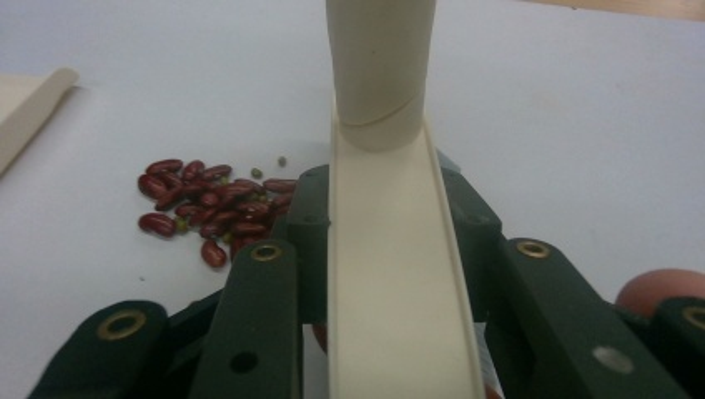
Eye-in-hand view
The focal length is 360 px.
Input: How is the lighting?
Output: dim and soft
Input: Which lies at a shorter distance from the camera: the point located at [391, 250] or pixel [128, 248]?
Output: The point located at [391, 250]
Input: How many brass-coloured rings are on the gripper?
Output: There are four brass-coloured rings.
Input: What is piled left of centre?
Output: dark red beans
